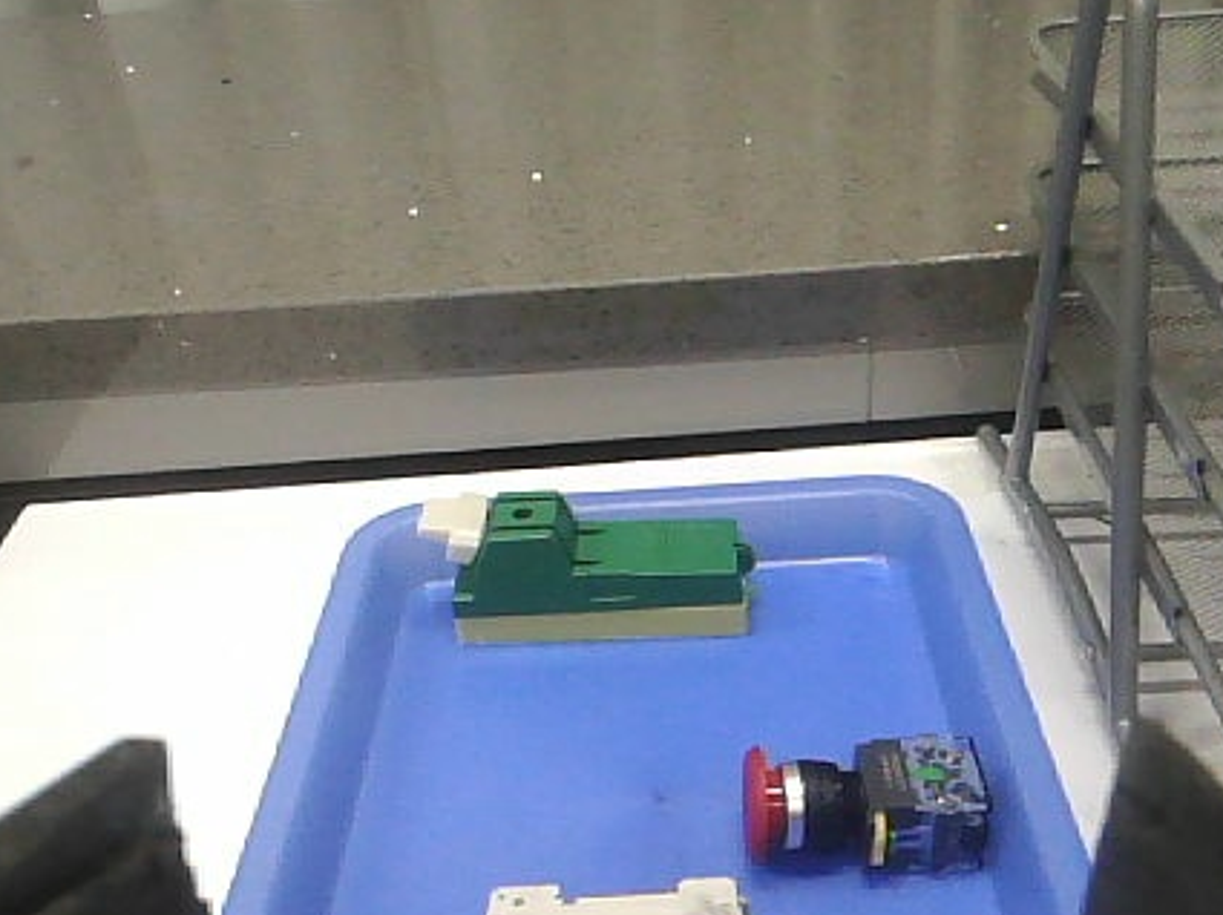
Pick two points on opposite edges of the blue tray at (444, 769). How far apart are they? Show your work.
Physical size ~ 25.6 cm
Opposite edges: (241, 863), (1072, 825)
Size in pixels = sqrt((1072 - 241)**2 + (863 - 825)**2) = 832 px
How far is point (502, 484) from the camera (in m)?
0.680
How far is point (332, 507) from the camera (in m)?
0.674
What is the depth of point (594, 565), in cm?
56.0
